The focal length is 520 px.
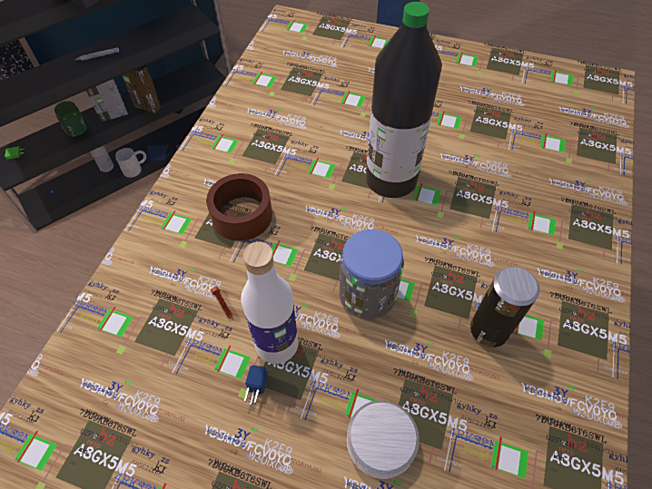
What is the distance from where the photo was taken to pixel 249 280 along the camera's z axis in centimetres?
56.0

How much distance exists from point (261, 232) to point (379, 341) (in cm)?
25.2

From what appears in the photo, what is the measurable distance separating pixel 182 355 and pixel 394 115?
438 mm

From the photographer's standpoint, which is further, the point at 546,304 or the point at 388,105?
the point at 546,304

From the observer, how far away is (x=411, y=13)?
620mm

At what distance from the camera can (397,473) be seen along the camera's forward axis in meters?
0.604

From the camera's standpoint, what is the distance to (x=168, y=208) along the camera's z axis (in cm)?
85.2

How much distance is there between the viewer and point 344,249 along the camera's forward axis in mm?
672

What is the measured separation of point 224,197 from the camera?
2.764 ft

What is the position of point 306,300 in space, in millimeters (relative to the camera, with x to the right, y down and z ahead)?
(-29, 82, 758)

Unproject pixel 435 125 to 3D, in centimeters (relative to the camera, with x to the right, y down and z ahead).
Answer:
(20.0, -21.7, 95.2)

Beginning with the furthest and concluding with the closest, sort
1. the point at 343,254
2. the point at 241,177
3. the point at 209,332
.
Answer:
the point at 241,177 > the point at 209,332 > the point at 343,254

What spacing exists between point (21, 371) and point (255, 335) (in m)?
1.280

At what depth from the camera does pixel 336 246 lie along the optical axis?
81.0 cm

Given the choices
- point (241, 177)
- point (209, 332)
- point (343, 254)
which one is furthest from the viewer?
point (241, 177)

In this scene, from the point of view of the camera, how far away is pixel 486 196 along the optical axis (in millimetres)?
862

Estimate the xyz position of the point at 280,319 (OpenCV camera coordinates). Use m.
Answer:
(-0.053, 0.087, 0.601)

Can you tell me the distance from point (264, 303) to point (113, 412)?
274 mm

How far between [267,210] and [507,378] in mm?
415

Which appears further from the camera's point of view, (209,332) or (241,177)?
(241,177)

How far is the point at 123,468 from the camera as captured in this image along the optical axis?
2.082ft

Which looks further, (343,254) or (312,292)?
(312,292)

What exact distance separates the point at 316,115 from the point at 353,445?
59.6cm
